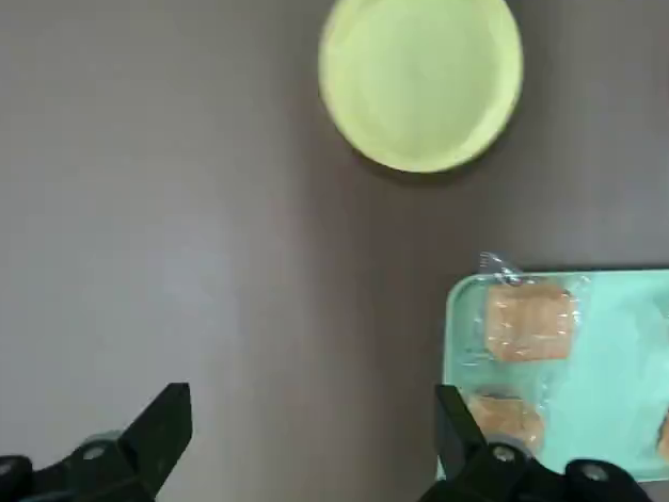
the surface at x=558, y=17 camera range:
39.4 centimetres.
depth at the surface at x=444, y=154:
39.7 centimetres.
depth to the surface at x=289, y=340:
42.8 centimetres.
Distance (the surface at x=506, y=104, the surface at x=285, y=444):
41.7 centimetres.
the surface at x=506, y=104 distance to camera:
39.0 centimetres.
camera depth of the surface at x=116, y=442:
10.2 centimetres.
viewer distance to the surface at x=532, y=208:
42.6 centimetres.
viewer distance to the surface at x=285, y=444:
44.9 centimetres.
